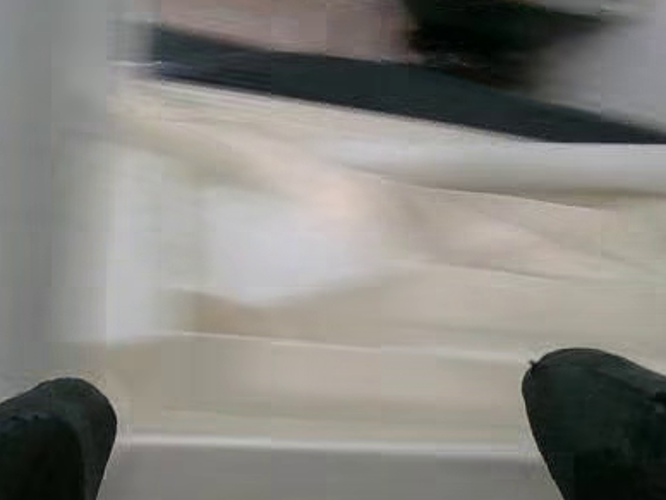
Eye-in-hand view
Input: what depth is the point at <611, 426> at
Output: roughly 8.1 centimetres
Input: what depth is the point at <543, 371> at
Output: roughly 10.1 centimetres
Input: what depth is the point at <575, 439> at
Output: roughly 8.8 centimetres
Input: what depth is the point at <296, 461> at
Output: roughly 20.1 centimetres
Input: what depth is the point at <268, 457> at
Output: roughly 19.8 centimetres
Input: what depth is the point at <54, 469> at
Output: roughly 7.5 centimetres
